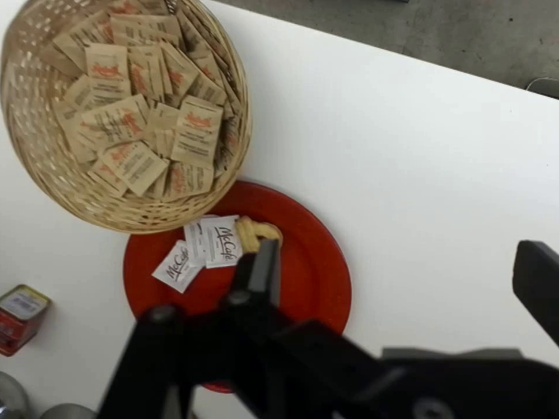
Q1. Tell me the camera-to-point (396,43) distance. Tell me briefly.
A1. Around 1368 mm.

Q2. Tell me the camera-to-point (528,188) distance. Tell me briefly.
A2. Around 424 mm.

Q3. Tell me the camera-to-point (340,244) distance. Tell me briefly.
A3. Around 484 mm.

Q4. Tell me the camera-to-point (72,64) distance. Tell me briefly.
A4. Around 431 mm.

